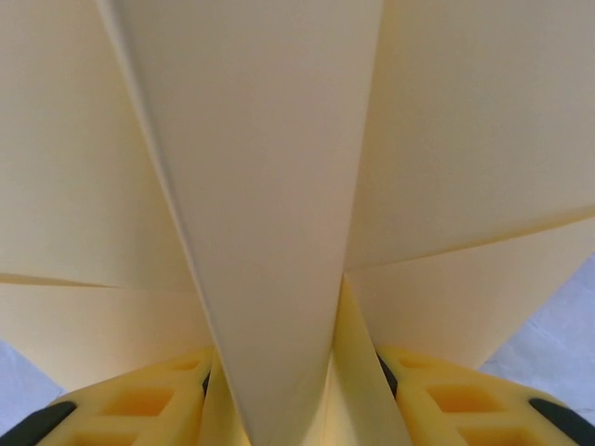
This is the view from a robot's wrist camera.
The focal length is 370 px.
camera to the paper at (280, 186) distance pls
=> 6.4 centimetres.
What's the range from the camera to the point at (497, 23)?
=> 6.2 centimetres.
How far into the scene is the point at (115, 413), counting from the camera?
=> 6.5 centimetres.
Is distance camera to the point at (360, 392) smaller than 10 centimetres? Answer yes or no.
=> Yes.
